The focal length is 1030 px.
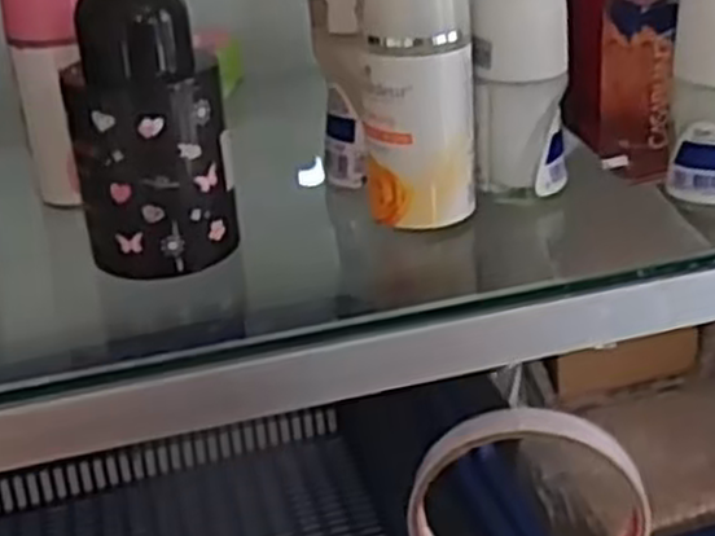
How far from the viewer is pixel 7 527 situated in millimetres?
626

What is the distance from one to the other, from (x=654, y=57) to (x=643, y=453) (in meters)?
0.21

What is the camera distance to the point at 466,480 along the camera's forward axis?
1.652 feet

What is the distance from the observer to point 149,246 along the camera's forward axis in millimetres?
352

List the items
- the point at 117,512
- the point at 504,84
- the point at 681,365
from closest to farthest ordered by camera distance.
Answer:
the point at 504,84, the point at 681,365, the point at 117,512

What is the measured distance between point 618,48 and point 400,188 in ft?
0.33

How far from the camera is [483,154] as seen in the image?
0.39 metres

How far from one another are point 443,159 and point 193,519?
0.34m

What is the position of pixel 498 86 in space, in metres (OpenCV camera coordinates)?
(0.052, -0.068, 0.376)

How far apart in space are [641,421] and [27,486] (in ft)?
1.21

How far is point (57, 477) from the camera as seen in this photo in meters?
0.65

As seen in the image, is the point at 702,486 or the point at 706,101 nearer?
the point at 706,101

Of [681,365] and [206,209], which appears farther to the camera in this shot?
[681,365]

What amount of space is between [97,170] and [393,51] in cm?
10.9

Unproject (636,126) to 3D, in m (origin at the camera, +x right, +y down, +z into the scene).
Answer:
(0.108, -0.055, 0.390)

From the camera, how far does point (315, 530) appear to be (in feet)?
1.99

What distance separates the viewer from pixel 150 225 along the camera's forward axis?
0.35 metres

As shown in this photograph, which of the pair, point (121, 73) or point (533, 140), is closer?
point (121, 73)

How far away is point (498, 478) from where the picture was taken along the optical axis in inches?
20.05

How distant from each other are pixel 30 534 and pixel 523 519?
30.3 cm

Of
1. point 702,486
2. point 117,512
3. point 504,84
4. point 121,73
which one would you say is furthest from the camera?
point 117,512

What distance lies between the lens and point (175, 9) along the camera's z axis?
0.34 m

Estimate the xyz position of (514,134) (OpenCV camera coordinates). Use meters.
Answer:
(0.060, -0.051, 0.384)
